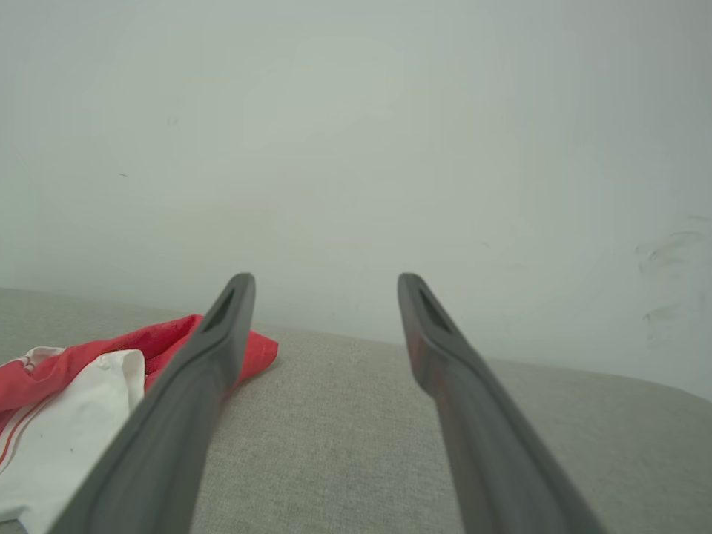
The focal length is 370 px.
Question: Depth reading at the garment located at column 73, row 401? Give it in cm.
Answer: 23.3

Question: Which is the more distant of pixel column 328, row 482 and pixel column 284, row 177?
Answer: pixel column 284, row 177

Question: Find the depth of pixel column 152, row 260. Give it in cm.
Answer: 62.9

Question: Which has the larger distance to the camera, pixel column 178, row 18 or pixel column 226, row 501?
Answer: pixel column 178, row 18

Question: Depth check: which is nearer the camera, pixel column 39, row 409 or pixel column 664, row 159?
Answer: pixel column 39, row 409

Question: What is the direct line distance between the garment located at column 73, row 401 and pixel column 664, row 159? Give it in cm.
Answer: 68.4

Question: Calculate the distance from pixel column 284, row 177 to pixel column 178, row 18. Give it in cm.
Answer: 27.7

